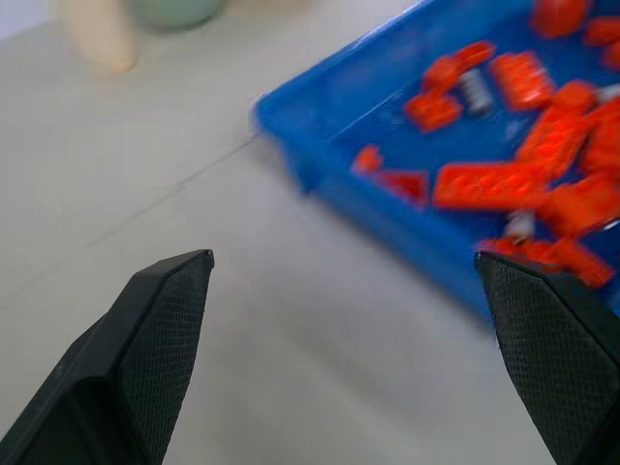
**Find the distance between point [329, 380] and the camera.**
About 17.5cm

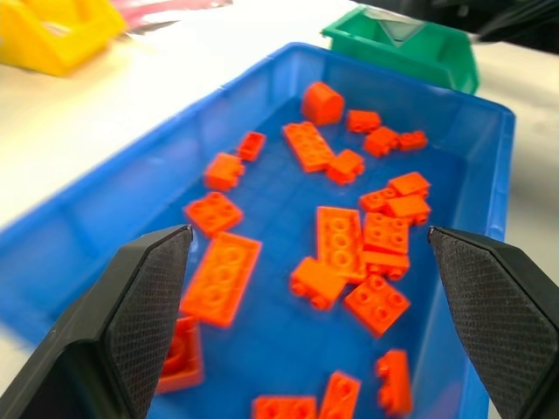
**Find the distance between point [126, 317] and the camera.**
About 6.1cm

